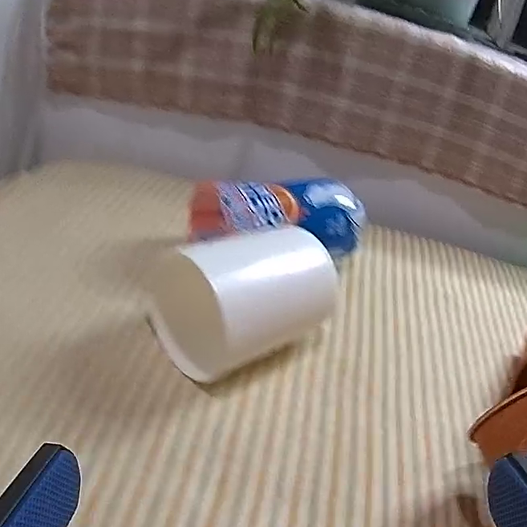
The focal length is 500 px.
### Please tell me how long the white cup located at (229, 299) is.
a: 0.074 m
b: 0.114 m
b

### Teleop here, how wide is the white cup located at (229, 299) so I can set the jaws?
a: 0.110 m
b: 0.175 m
c: 0.277 m
d: 0.069 m
d

### Okay, the white cup located at (229, 299) versus the striped cloth located at (163, 38): which one's closer to the camera?
a: the striped cloth
b: the white cup
b

